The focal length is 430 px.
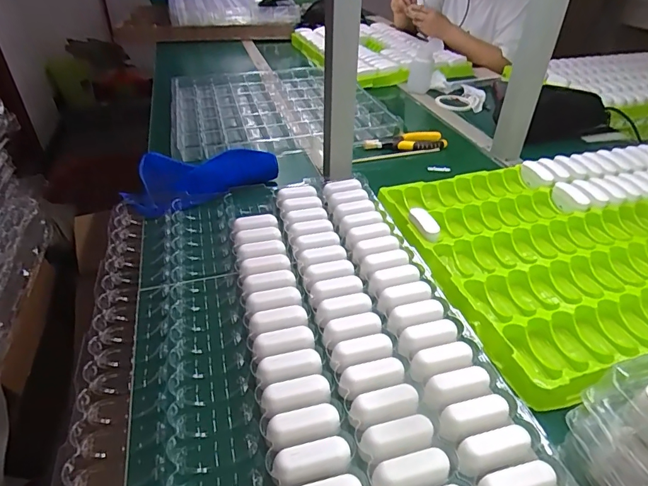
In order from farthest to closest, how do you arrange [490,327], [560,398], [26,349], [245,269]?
[26,349], [245,269], [490,327], [560,398]

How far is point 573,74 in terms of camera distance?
3.664 ft

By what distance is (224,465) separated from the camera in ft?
1.178

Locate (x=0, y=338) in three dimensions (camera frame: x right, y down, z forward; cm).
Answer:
(-61.8, 18.2, 81.4)

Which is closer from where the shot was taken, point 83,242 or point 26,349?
point 26,349

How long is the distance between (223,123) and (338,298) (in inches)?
22.82

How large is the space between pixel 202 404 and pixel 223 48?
1.568 meters

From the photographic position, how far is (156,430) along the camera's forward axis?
37.6 centimetres

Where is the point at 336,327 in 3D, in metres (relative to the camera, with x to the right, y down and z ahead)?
(0.013, 0.090, 0.456)

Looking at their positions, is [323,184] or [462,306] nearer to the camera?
[462,306]

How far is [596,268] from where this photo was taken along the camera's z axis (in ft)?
1.802

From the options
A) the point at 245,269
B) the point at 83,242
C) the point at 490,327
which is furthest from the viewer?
the point at 83,242

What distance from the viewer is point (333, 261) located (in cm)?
53.6

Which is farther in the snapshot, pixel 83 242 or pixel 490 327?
pixel 83 242

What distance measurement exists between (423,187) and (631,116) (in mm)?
632

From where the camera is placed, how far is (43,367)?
1.042 m

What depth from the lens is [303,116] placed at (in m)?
0.959

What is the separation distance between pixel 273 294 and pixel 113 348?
0.573 feet

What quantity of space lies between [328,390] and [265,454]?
7.7cm

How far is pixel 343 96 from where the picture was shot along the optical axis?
615mm

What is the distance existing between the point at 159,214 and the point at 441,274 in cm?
42.1

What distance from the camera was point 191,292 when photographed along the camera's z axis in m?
0.515

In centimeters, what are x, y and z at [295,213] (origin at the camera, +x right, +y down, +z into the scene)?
(-4.2, -4.3, 62.4)
